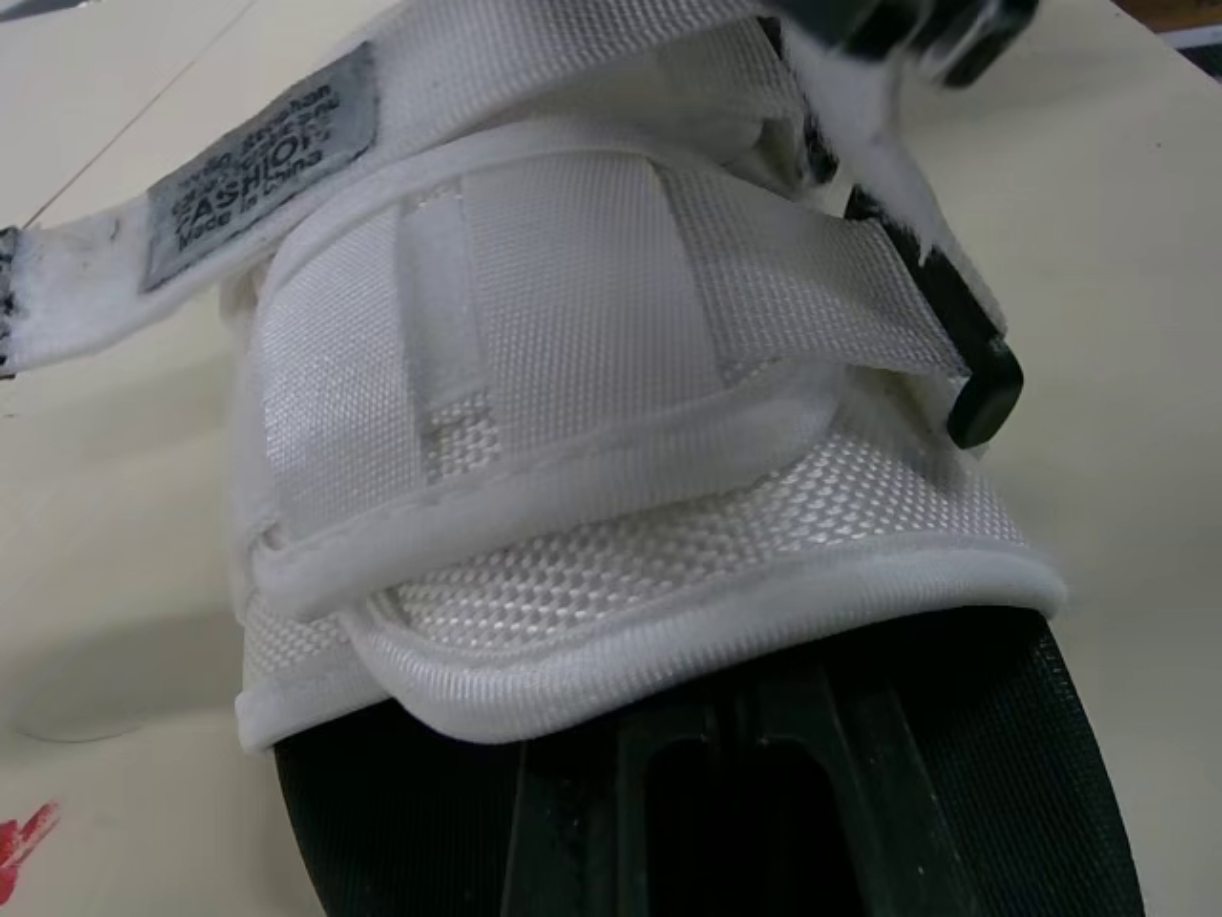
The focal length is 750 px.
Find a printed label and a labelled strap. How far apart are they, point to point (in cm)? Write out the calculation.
Printed label: pixel (319, 125), depth ≈ 8.4 cm
Labelled strap: pixel (592, 314), depth ≈ 6.4 cm
Difference in the image plane ≈ 4.0 cm
Depth difference = 8.4 - 6.4 = 2.0 cm
Distance = sqrt(difference in the image plane^2 + depth difference^2) = sqrt(4.0^2 + 2.0^2) = 4.5 cm
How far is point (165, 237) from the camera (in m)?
0.086
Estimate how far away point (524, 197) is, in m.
0.071
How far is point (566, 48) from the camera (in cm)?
7.2
